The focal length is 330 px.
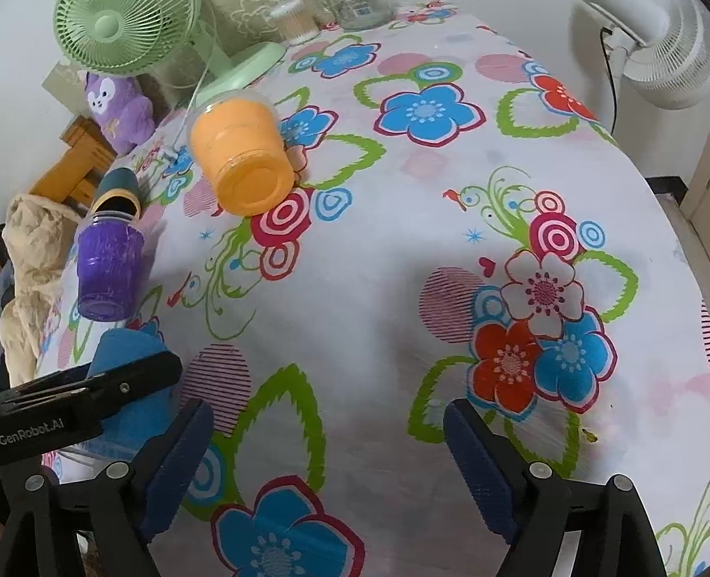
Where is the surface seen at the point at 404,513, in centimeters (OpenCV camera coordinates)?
(2.2, 9.1, 10.9)

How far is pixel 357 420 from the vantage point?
0.135m

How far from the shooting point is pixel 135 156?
0.457 metres

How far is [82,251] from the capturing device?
204mm

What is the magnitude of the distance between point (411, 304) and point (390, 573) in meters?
0.124

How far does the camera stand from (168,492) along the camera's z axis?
0.208 feet

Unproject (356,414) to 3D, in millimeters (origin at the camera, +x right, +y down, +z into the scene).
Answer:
(1, 56, 136)

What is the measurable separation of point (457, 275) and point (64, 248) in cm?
91.2

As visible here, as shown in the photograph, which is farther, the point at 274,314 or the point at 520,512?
the point at 274,314

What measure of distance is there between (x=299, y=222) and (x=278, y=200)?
0.029m

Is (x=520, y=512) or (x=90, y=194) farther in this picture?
(x=90, y=194)

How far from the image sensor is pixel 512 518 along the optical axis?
0.055 metres

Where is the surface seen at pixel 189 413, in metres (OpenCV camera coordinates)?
(-0.056, 0.042, 0.093)

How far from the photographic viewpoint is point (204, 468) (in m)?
0.147

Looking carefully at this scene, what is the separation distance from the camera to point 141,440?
4.99 inches

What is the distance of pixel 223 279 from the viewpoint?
0.206 metres

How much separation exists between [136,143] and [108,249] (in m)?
0.422

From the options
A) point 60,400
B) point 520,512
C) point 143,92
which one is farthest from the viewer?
point 143,92

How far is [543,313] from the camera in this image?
0.415ft

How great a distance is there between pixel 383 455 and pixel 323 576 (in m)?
0.066

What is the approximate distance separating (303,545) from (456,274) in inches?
5.78

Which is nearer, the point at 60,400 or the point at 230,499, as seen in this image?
the point at 60,400

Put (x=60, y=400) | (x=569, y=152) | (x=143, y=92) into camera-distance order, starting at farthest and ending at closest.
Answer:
(x=143, y=92), (x=569, y=152), (x=60, y=400)
